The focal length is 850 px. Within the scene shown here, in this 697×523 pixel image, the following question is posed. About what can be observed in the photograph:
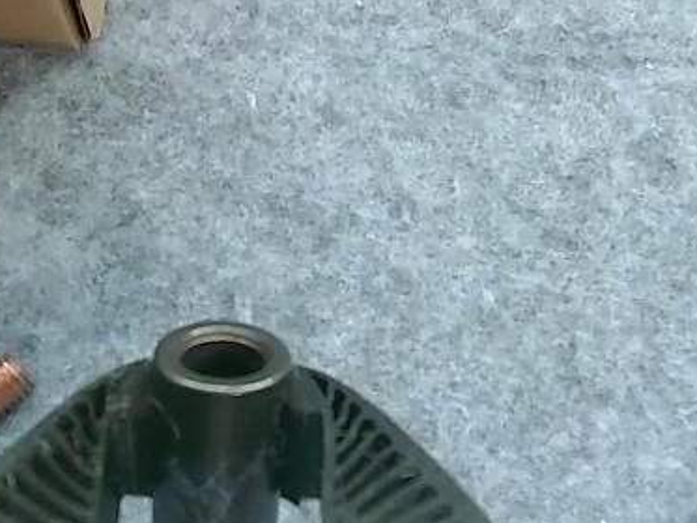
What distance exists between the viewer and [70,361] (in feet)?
0.51

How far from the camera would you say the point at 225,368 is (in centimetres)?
12.0

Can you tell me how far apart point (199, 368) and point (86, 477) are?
0.02 metres

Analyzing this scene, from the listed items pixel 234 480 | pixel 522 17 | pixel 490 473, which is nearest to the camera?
pixel 234 480

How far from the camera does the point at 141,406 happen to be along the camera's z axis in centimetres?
11.0

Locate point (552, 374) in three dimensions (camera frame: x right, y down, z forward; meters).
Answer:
(0.038, 0.021, 0.164)

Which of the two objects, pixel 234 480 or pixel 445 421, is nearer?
pixel 234 480

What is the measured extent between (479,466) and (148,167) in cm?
8.6

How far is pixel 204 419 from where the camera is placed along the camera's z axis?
0.351ft

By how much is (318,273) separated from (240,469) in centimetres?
6.1

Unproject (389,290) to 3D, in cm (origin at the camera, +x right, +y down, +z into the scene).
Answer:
(0.8, 0.6, 16.6)

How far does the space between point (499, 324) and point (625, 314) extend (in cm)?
2.4

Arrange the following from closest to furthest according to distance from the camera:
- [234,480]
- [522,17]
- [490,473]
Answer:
[234,480], [490,473], [522,17]

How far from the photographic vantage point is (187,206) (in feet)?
0.55

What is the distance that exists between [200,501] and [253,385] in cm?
1.7

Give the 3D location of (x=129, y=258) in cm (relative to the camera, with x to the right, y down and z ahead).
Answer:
(-4.2, 0.0, 16.3)

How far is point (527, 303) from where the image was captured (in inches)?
6.59

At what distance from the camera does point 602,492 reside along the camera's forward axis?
158mm

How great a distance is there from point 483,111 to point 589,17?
3.4 centimetres

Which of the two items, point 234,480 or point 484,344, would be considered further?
point 484,344

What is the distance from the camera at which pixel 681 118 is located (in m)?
0.18

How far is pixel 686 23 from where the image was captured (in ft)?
0.62

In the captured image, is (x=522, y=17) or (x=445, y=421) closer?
(x=445, y=421)
